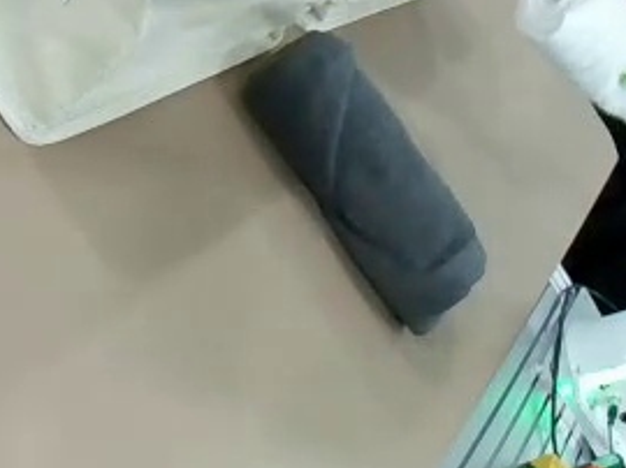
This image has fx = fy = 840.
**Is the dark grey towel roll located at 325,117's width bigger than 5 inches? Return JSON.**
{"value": false}

